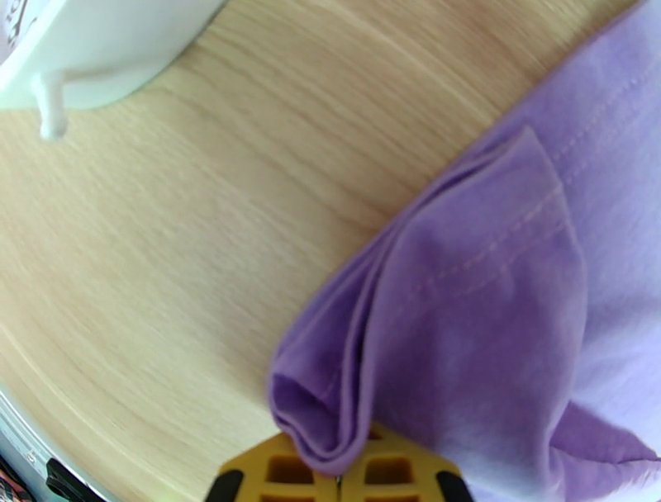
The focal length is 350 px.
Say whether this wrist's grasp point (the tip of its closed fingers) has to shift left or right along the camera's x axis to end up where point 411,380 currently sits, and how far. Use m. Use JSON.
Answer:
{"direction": "right", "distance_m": 0.017}

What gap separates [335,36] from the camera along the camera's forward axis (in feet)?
0.199

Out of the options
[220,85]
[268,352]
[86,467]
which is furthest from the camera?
[86,467]

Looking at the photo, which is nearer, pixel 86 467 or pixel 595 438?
pixel 595 438

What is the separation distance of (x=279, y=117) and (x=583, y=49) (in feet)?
0.245

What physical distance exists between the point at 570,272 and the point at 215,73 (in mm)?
94

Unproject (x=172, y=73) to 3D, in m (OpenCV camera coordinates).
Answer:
(-0.038, -0.043, 0.066)

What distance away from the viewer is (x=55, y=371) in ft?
0.353

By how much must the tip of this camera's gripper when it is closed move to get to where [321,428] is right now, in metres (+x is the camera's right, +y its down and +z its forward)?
(-0.006, -0.005, -0.010)

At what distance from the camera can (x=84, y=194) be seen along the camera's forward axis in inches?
3.06

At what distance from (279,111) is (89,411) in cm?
14.8

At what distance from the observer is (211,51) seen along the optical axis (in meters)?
0.063

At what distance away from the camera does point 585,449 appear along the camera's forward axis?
0.299 ft

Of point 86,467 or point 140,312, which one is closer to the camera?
point 140,312

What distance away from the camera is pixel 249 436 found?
0.100 m

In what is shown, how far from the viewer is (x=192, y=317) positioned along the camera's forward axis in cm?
8.6

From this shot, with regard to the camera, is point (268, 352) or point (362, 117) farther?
point (268, 352)

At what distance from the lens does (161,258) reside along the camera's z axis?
0.081m

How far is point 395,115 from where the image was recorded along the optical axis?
0.214 ft

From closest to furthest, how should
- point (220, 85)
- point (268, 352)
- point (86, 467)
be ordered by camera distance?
point (220, 85) < point (268, 352) < point (86, 467)

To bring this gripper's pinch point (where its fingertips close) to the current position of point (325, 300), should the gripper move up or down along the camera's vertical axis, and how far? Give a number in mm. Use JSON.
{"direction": "up", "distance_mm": 39}

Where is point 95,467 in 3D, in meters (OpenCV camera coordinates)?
(-0.145, 0.126, 0.135)

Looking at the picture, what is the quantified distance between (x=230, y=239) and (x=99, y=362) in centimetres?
7.8

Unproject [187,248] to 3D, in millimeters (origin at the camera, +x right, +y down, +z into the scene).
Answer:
(-36, -2, 79)

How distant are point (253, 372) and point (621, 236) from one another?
0.106 m

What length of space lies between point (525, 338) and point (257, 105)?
0.083 metres

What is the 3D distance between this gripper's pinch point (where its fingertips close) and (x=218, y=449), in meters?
0.051
